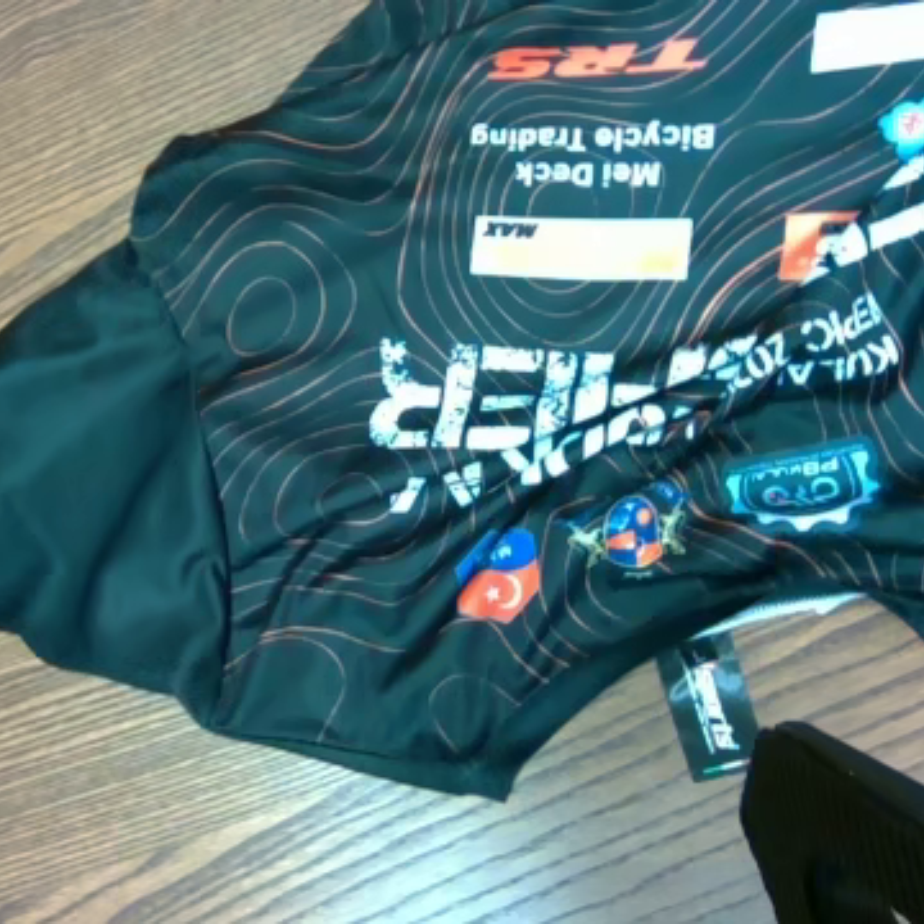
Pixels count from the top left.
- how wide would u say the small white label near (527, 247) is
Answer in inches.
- My estimate is 1.0 inches.
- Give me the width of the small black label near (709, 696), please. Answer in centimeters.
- Best guess: 3.0 centimeters.
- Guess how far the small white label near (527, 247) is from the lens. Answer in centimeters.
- Around 35.1 centimeters.
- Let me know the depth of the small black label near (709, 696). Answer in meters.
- 0.322 meters, roughly.
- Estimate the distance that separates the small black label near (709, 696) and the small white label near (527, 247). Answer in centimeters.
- Roughly 19.5 centimeters in a straight line.
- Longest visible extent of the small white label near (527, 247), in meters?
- About 0.087 meters.
